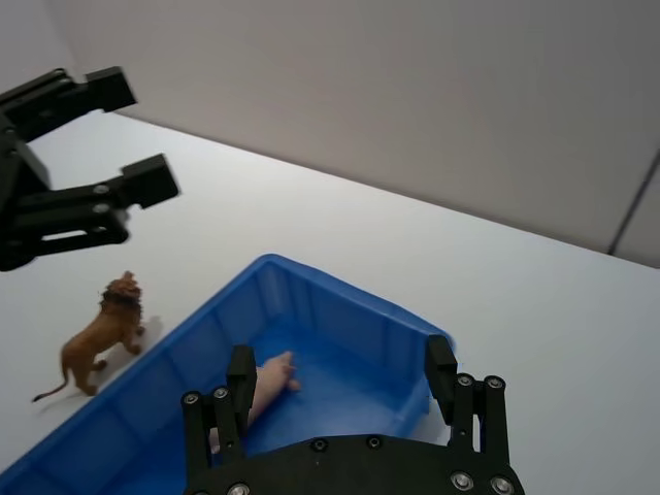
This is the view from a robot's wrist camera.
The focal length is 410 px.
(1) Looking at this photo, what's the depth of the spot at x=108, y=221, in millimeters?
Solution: Looks like 161 mm.
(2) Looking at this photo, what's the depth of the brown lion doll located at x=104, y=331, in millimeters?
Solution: Looks like 344 mm.
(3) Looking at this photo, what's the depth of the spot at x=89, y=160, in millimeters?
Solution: Looks like 682 mm.
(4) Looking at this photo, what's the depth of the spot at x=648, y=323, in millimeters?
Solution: Looks like 366 mm.
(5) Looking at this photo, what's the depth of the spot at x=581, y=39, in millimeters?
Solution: Looks like 347 mm.
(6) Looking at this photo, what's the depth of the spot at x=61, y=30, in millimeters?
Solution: Looks like 764 mm.
